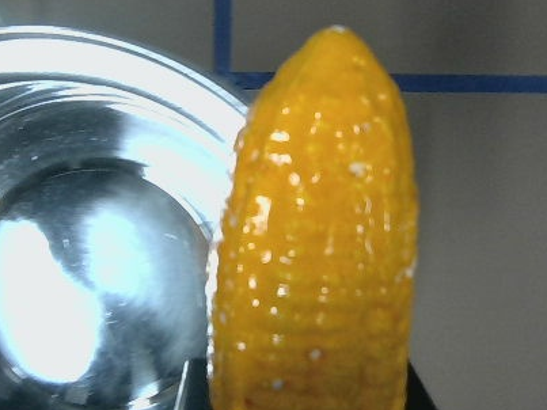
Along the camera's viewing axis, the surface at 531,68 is 35.3 cm out.
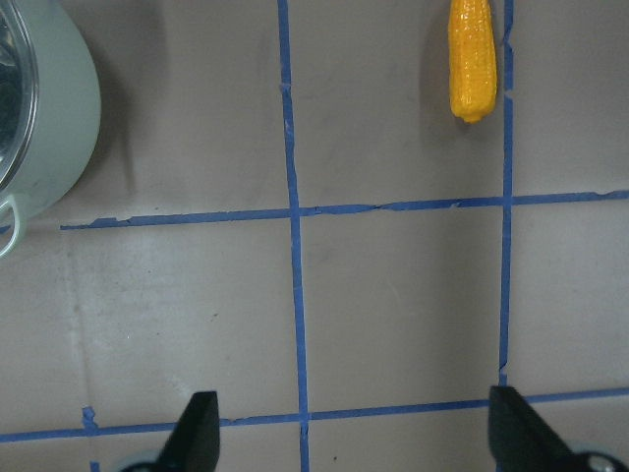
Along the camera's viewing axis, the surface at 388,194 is 50.0 cm out.
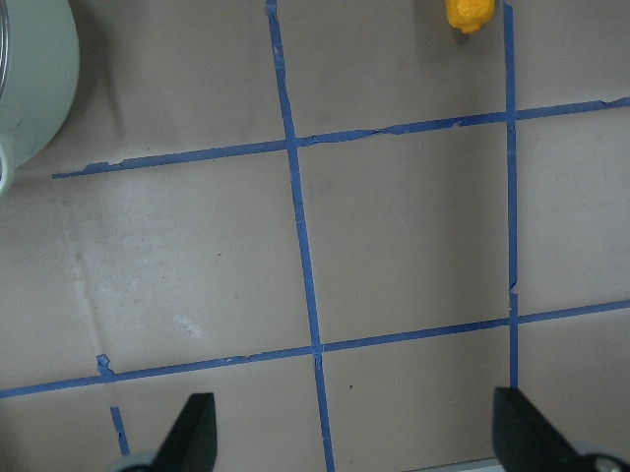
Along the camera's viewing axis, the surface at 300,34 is 45.6 cm out.
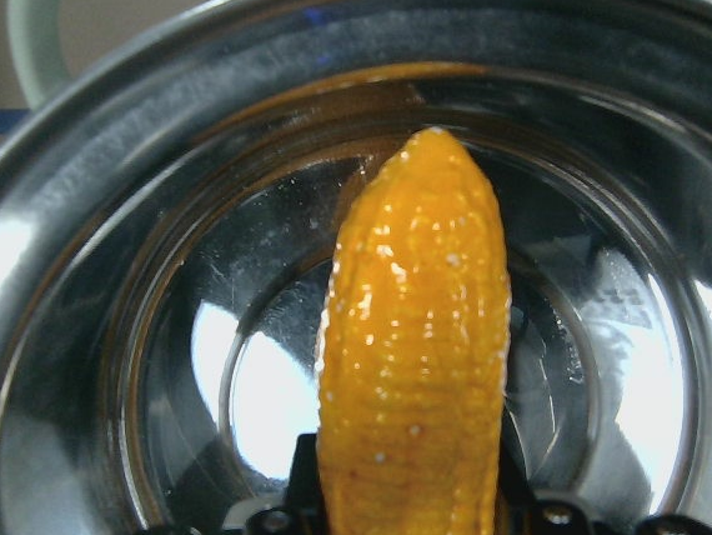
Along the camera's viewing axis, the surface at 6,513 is 13.4 cm out.
